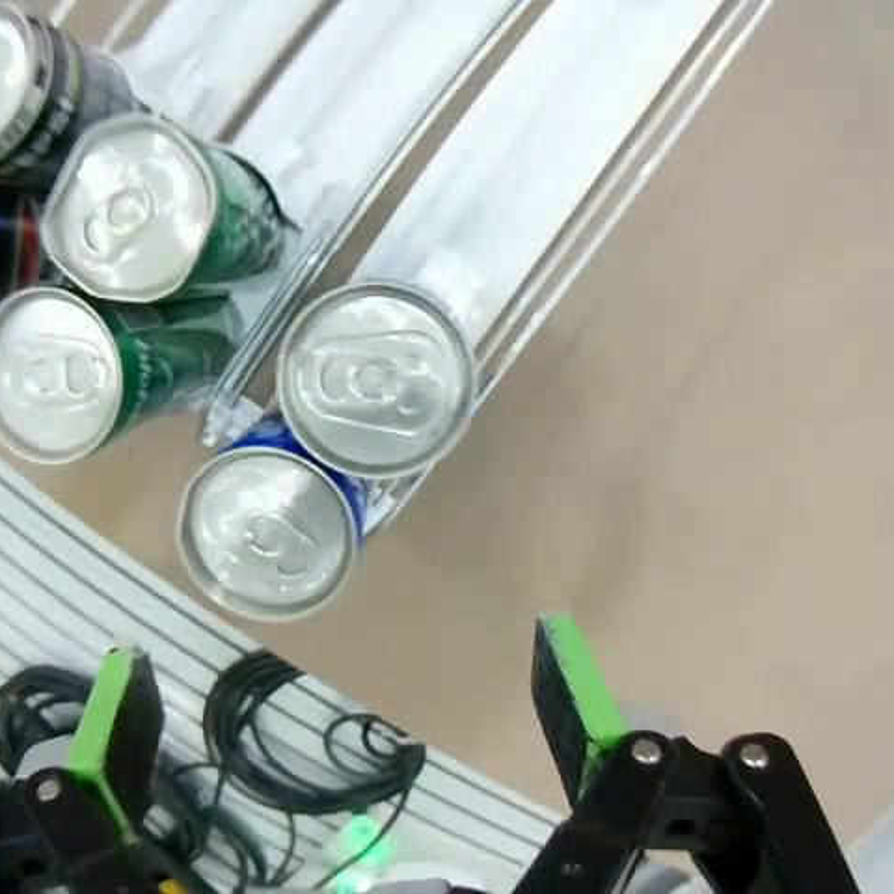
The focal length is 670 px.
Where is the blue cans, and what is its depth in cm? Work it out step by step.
Position in the image: (375, 379)
Edges: (276, 379), (475, 379)
Span in the image = 475 - 276 = 199 px
Real span: about 5.0 cm
Distance = focal length * real span / span in the image = 670 * 5.0 / 199 = 16.8 cm
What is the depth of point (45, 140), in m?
0.16
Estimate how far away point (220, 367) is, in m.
0.28
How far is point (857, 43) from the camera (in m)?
0.25
